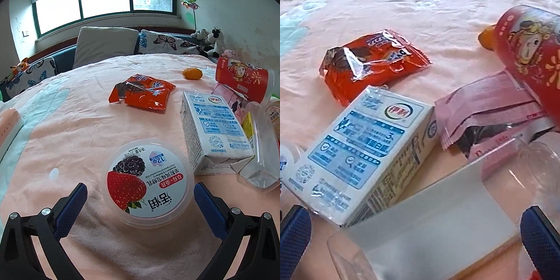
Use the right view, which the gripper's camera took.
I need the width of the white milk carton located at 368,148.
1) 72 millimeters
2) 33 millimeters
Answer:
1
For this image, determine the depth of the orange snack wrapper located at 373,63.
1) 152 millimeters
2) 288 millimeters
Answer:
2
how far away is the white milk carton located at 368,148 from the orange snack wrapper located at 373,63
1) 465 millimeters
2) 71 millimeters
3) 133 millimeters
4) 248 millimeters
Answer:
3
